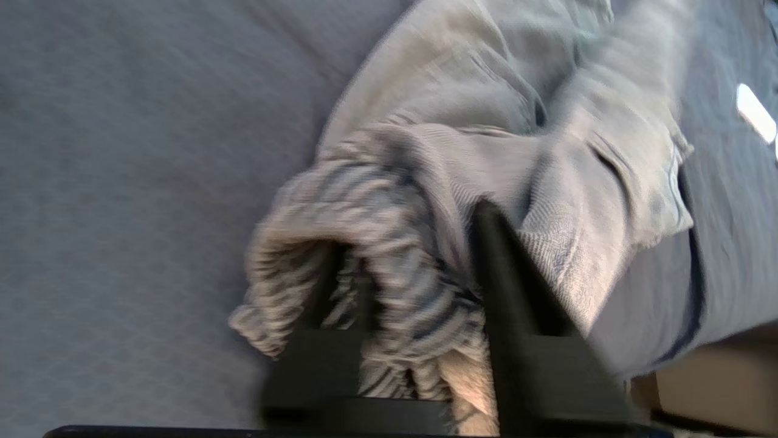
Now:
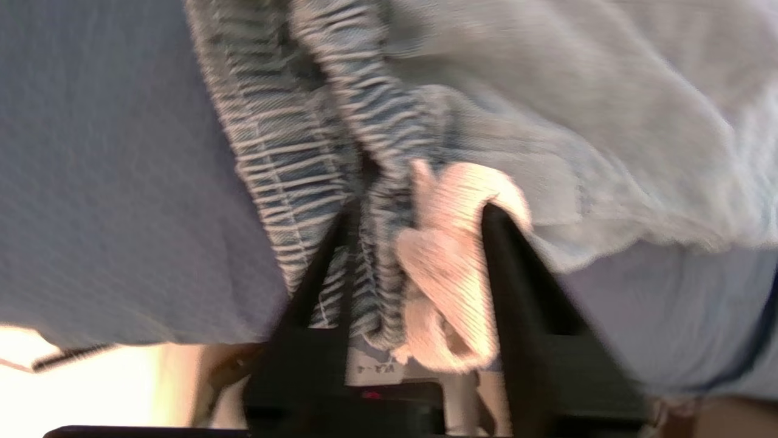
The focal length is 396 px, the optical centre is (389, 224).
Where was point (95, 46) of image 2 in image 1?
[70, 238]
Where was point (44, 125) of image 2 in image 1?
[20, 340]
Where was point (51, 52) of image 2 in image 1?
[21, 259]
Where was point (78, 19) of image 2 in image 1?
[46, 215]
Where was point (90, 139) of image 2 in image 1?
[80, 337]
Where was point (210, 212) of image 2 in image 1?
[225, 368]
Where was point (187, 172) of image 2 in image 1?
[194, 336]
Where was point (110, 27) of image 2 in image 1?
[83, 213]
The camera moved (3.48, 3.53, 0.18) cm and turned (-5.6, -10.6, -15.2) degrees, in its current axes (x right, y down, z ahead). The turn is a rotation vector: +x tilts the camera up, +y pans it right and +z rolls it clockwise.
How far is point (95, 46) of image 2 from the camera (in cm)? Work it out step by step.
Same point in image 1: (70, 238)
Lens distortion: small
Corrected for the turn = (70, 238) rotated by (5.6, 10.6, 15.2) degrees = (184, 134)
Shift in x = 184 - 95 = 89 px
Pixels from centre = 184 - 389 = -205 px
Depth = (focal length * move right - pixels from centre * move ahead) / shift = (396 * 3.48 - (-205) * 0.18) / 89 = (1378.08 - (-36.9)) / 89 = 1414.98 / 89 = 15.9 cm
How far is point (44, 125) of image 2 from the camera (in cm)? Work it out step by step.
Same point in image 1: (20, 340)
Lens distortion: small
Corrected for the turn = (20, 340) rotated by (5.6, 10.6, 15.2) degrees = (131, 210)
Shift in x = 131 - 44 = 87 px
Pixels from centre = 131 - 389 = -258 px
Depth = (focal length * move right - pixels from centre * move ahead) / shift = (396 * 3.48 - (-258) * 0.18) / 87 = (1378.08 - (-46.44)) / 87 = 1424.52 / 87 = 16.4 cm
